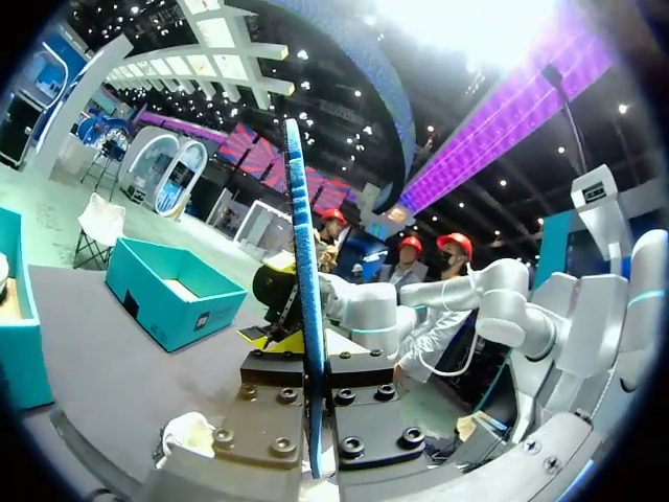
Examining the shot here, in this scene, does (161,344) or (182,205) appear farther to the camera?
(182,205)

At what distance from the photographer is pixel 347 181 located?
7.21 m

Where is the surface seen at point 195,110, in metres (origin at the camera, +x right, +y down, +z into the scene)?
(-5.174, -5.522, 6.283)

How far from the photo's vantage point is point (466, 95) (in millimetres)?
2958

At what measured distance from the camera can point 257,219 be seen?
685.2 cm

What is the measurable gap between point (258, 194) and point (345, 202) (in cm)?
290.2

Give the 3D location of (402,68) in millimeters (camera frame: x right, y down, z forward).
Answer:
(1579, -3796, 3249)

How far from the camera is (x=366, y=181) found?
6.93 m

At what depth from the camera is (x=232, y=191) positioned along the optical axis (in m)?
6.81

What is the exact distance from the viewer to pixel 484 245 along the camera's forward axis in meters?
5.96

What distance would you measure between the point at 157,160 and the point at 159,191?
0.97 metres

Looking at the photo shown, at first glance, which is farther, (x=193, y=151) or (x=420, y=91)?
(x=193, y=151)

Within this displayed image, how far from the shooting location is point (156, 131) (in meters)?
4.55

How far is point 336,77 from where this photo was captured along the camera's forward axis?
388.0 centimetres

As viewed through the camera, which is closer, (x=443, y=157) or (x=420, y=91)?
(x=420, y=91)

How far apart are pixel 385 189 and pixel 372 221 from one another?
1.10 m

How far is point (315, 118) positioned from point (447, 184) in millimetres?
4053

